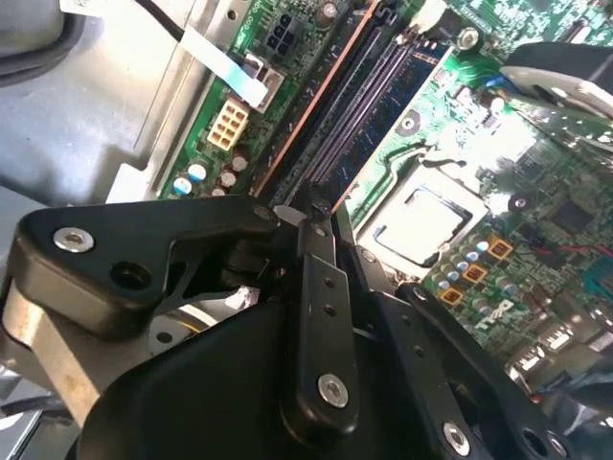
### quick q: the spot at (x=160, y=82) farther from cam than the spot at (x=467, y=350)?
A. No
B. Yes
B.

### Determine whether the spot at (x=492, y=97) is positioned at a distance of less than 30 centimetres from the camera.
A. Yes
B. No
A.

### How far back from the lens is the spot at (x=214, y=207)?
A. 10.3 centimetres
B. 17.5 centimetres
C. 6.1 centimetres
A.

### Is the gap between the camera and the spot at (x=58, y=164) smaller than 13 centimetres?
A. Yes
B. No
B.

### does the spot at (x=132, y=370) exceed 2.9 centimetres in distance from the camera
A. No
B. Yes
B.

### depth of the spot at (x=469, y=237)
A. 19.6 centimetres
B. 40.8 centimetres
A.

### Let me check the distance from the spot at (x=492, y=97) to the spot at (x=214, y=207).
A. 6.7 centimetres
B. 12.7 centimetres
B.

